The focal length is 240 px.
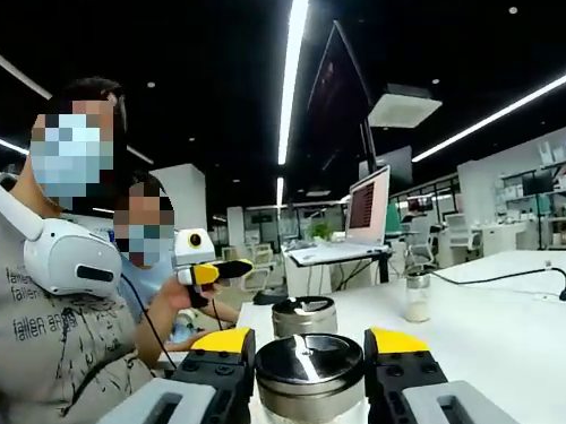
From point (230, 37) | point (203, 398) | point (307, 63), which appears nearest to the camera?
point (203, 398)

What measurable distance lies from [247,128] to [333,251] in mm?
3744

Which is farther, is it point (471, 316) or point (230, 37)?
point (230, 37)

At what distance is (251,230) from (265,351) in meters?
5.619

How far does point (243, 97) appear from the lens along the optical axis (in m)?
3.145

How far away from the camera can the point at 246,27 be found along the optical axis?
6.226 ft

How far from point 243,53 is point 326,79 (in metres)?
2.086

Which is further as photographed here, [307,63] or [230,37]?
[307,63]

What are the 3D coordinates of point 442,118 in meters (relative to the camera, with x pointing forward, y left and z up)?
(3.327, -2.762, 1.734)

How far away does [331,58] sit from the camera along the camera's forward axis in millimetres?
703

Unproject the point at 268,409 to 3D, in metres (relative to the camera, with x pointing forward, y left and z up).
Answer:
(0.079, 0.009, -0.088)

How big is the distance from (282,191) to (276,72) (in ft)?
10.999

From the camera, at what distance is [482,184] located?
12.038ft

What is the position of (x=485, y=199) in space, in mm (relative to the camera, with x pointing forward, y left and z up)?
(3634, -4133, 319)

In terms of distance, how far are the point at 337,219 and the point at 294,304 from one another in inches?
205.88

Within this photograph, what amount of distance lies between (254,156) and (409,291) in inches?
200.59

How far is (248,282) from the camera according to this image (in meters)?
2.899

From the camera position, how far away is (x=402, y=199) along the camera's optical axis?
478.5cm

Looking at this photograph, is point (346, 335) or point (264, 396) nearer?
point (264, 396)

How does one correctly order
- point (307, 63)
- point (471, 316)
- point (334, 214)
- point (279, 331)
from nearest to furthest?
point (279, 331) < point (471, 316) < point (307, 63) < point (334, 214)

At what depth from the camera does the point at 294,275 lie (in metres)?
2.271

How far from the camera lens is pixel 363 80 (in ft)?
1.836

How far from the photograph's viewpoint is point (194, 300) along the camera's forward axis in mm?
422
